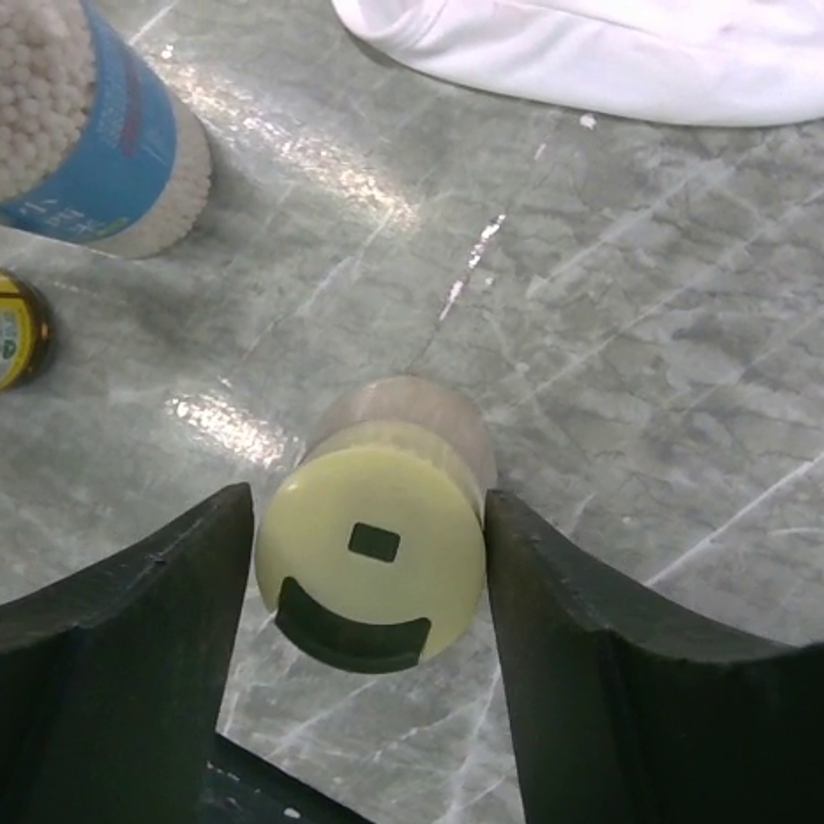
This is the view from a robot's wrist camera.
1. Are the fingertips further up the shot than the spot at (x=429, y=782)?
yes
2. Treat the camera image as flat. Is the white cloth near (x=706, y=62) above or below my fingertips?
above
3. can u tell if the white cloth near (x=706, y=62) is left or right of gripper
right
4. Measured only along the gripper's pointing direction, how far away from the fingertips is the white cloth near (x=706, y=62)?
6 in
